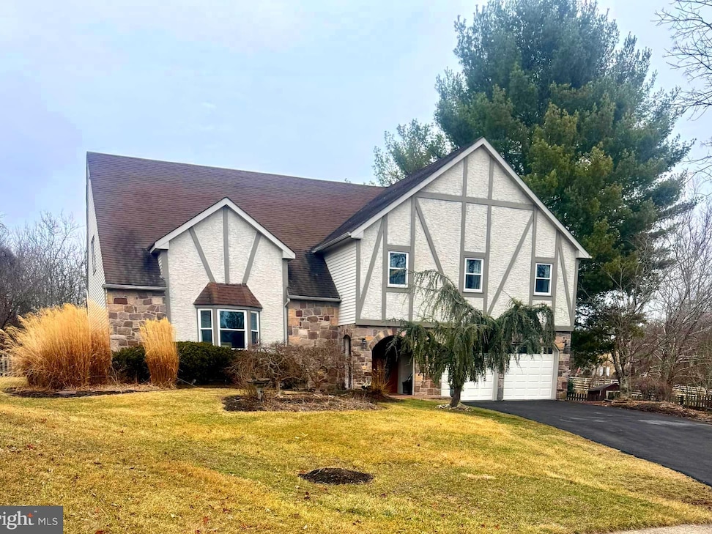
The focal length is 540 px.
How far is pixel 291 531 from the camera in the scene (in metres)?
4.99

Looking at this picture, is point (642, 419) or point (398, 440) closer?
point (398, 440)

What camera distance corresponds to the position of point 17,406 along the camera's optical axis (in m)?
9.11

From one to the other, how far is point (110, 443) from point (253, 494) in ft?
8.19

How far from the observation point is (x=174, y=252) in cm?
1600

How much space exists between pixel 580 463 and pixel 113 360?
10637mm

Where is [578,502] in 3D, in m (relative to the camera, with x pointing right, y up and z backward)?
(2.75, -2.91, -6.73)

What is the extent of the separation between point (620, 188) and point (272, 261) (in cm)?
1429

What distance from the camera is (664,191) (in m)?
23.1

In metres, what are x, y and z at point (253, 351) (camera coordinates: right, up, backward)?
(-2.56, -2.09, -13.46)

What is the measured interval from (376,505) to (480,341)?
7.60 metres

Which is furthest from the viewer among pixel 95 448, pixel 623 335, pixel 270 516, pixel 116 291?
pixel 623 335

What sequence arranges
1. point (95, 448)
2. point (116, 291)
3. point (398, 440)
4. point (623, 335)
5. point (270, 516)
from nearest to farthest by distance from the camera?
1. point (270, 516)
2. point (95, 448)
3. point (398, 440)
4. point (116, 291)
5. point (623, 335)

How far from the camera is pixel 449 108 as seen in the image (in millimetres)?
26648

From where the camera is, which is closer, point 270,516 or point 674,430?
point 270,516

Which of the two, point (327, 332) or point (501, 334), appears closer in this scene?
point (501, 334)

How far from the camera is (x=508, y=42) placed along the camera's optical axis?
25435 millimetres

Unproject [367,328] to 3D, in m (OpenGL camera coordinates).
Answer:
(0.35, -1.89, -16.69)

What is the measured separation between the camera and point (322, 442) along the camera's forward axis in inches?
341

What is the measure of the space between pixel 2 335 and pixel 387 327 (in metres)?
10.1

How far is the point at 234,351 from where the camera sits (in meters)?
15.0

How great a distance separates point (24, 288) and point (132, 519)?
28.8 meters

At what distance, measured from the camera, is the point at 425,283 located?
17222 millimetres
